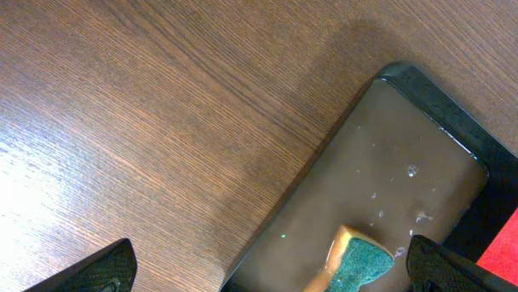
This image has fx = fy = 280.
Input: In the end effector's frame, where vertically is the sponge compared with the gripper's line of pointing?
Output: 12.6 cm down
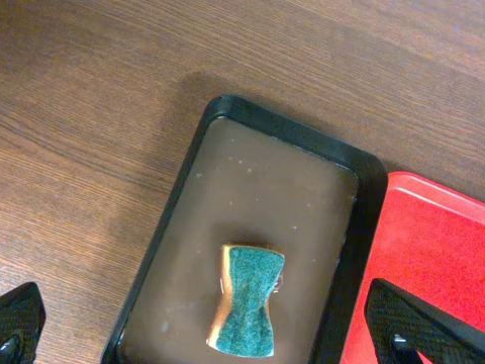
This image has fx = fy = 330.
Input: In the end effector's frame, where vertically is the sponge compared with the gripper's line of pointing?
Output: 16.7 cm down
